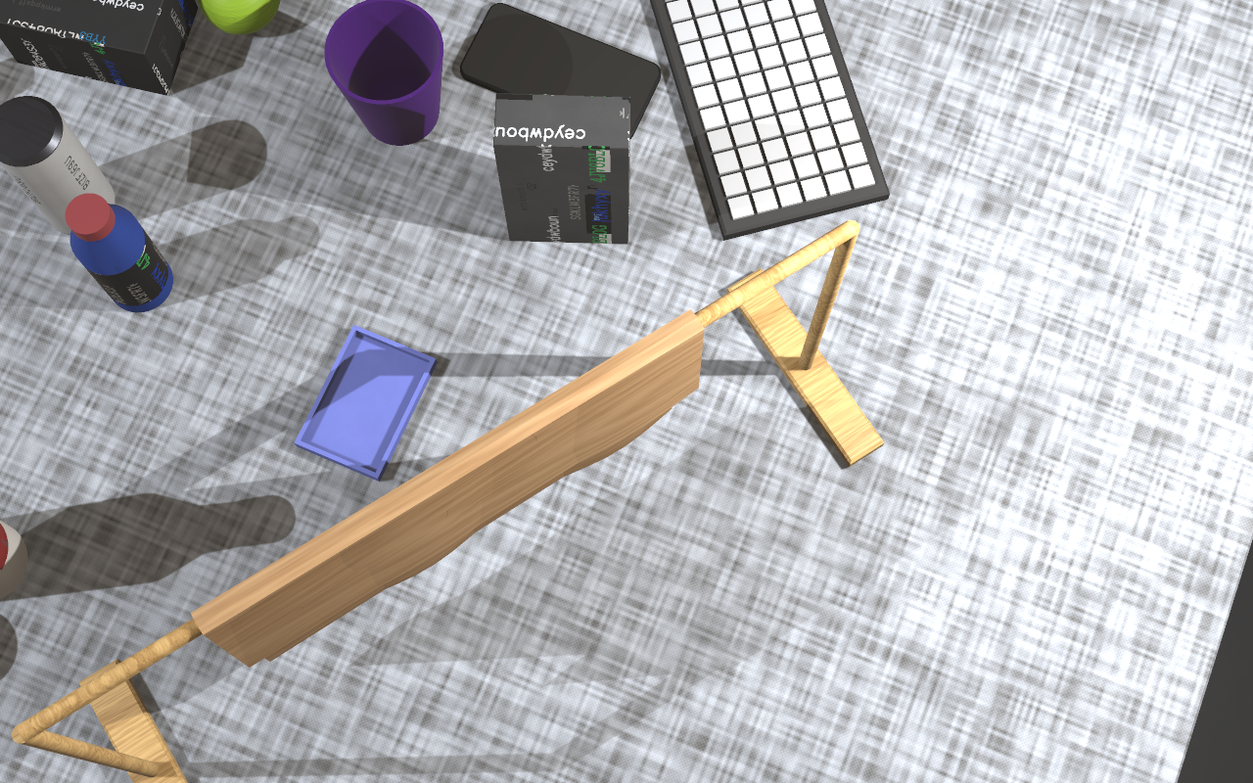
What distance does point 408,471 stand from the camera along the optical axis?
1.223 metres

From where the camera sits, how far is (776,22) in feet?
4.308

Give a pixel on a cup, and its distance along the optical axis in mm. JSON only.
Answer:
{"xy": [389, 68], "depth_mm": 1298}

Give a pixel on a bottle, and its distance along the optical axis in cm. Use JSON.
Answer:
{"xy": [117, 253], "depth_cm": 116.5}

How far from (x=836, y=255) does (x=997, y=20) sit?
409 mm

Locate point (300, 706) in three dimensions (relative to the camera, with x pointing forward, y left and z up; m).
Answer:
(1.175, 0.227, -0.219)

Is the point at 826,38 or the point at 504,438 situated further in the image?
the point at 826,38

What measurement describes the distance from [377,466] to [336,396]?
0.062 meters

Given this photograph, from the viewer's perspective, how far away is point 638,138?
4.264 ft

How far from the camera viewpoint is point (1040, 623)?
119.2 centimetres

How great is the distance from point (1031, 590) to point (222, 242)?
0.648 metres

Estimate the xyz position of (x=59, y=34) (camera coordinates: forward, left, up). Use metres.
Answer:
(1.248, 0.419, 0.264)

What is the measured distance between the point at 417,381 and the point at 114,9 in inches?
14.09

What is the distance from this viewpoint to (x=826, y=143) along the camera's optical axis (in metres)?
1.280

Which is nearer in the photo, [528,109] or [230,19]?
[528,109]

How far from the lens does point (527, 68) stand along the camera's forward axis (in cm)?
130.8

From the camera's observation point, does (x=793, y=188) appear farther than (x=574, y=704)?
Yes

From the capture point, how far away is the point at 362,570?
3.215 ft

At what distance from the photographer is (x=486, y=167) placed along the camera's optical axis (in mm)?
1292
